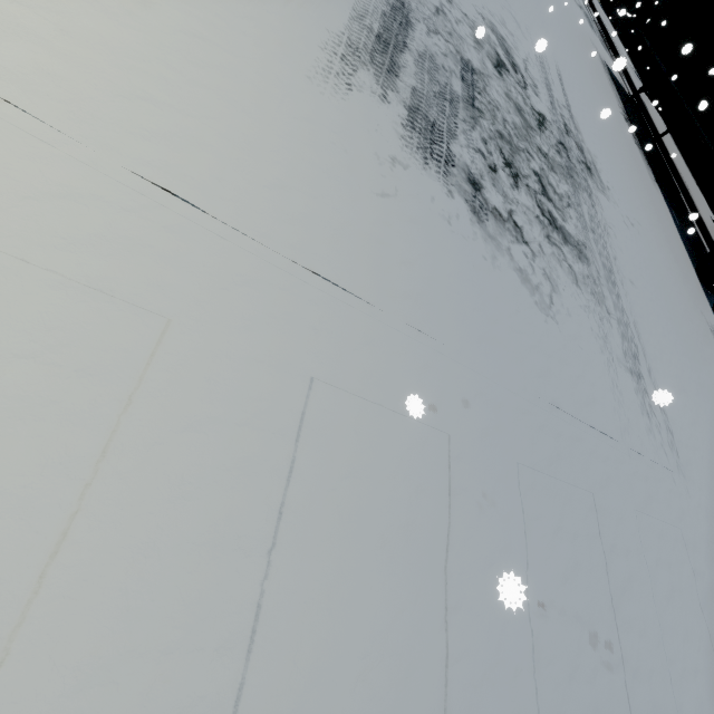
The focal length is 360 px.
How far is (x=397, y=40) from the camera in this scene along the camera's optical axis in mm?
3309

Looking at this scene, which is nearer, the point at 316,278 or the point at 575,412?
the point at 316,278

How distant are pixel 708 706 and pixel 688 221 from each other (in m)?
14.7

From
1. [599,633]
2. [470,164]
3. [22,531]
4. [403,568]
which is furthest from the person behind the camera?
[470,164]

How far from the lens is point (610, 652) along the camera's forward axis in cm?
199

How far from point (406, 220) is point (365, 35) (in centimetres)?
188

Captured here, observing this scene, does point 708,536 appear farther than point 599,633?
Yes

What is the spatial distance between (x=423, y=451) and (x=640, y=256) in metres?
6.47

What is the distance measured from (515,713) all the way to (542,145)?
5896 mm

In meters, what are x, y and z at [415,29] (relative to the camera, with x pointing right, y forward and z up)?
(0.60, 3.69, 3.38)

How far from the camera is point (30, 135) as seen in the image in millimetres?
1227

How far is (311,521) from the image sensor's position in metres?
1.30

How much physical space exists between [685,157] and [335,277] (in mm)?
25675

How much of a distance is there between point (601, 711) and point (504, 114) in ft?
18.0

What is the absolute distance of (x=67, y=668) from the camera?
0.85 m

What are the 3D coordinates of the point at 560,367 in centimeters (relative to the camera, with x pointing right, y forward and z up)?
(162, 285, -8)

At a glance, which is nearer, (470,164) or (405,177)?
(405,177)

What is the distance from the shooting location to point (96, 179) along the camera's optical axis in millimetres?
1303

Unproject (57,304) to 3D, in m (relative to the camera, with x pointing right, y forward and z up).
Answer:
(-0.92, 1.10, 0.16)

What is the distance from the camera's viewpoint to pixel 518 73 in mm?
5590

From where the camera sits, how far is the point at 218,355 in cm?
132

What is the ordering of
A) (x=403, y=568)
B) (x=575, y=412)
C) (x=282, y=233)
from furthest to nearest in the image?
(x=575, y=412) → (x=282, y=233) → (x=403, y=568)

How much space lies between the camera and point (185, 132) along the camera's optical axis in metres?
1.59
